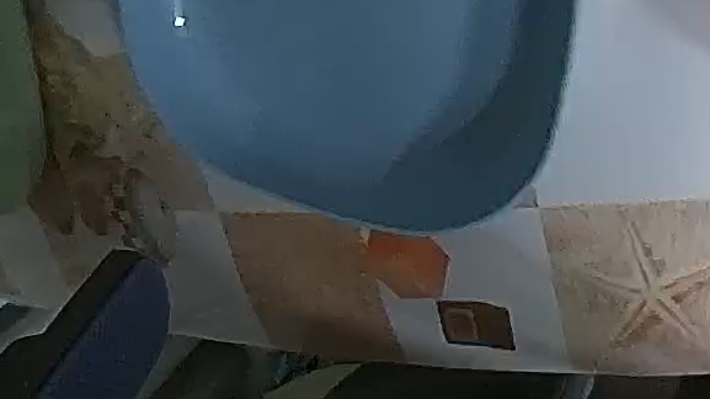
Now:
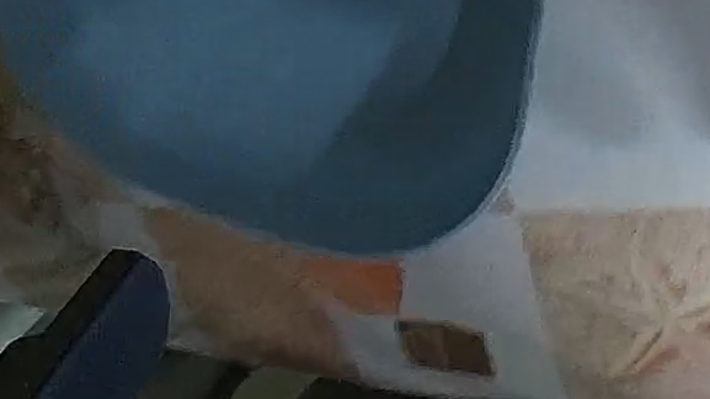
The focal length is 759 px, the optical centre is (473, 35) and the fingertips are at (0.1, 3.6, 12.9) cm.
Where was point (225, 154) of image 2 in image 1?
[313, 163]
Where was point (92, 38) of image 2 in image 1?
[218, 72]
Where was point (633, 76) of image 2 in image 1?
[624, 106]
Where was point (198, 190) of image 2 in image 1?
[290, 188]
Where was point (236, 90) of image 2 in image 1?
[325, 114]
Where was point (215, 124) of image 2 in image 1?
[305, 141]
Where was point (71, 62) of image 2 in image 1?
[196, 90]
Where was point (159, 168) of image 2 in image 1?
[257, 172]
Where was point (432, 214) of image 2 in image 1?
[479, 208]
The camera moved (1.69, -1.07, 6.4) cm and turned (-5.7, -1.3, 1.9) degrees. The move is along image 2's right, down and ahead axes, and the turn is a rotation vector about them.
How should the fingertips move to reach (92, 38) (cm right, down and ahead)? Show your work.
In image 1: (218, 72)
Lens distortion: too large to triangulate
Depth ≈ 18.3 cm
Right of the camera ≈ -10.1 cm
Down from the camera ≈ 0.1 cm
Offset = (right, down, depth) − fingertips = (-10.1, 0.1, 18.3) − (0.1, 3.6, 12.9) = (-10.2, -3.5, 5.4) cm
Between the fingers? no
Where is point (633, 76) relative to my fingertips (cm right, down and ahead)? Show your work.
In image 1: (624, 106)
Lens distortion: small
With the camera's turn undone = (624, 106) rotated by (5.7, 1.3, -1.9) degrees = (642, 25)
Shift in y = 25 − 76 = -51 px
Pixels from centre = 25 − 35 = -10 px
Depth = (focal length × move down − pixels from centre × move ahead) / shift = (759 × (-1.07) − (-10) × 6.4) / (-51) = (-812.13 − (-64)) / (-51) = -748.13 / (-51) = 14.7 cm
Right of the camera = (x − centre x) × depth / focal length = (633 − 473) × 14.7 / 759 = 3.1 cm
Down from the camera = (y − centre y) × depth / focal length = (76 − 35) × 14.7 / 759 = 0.8 cm
Offset = (right, down, depth) − fingertips = (3.1, 0.8, 14.7) − (0.1, 3.6, 12.9) = (3.0, -2.8, 1.8) cm
Between the fingers? no
